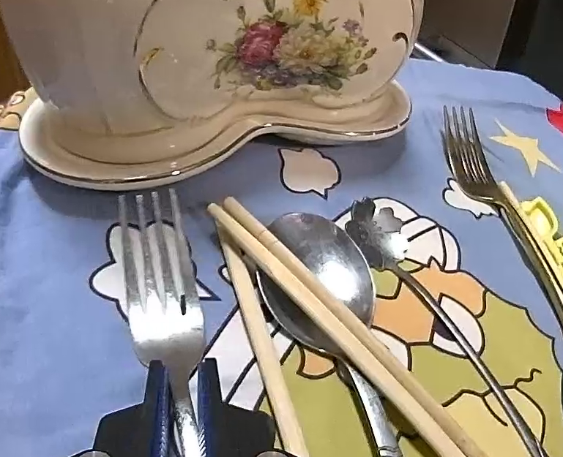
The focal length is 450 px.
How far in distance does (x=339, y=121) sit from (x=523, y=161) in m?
0.129

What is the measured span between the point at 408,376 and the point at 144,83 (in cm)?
11.9

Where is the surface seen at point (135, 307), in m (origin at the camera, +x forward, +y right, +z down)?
(0.137, -0.046, 0.025)

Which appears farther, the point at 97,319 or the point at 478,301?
the point at 478,301

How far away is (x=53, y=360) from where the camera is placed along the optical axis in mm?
118

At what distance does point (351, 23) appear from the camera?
151 mm

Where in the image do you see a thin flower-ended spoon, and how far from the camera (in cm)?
[449,318], 15.5 cm

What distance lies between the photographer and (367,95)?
0.601ft

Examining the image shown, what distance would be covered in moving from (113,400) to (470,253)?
0.490 feet

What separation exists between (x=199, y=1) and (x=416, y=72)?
0.218m

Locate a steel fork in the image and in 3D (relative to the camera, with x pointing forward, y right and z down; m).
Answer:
[160,274], at (0.147, -0.040, 0.015)

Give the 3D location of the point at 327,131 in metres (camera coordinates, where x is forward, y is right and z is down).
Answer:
(0.185, 0.020, -0.040)

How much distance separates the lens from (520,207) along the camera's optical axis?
20.0 cm

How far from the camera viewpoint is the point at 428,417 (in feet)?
0.386

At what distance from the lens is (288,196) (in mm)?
187

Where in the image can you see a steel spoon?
(321,274)

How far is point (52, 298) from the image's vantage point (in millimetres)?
134

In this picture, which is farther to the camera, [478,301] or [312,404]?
[478,301]

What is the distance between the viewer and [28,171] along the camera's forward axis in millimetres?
166
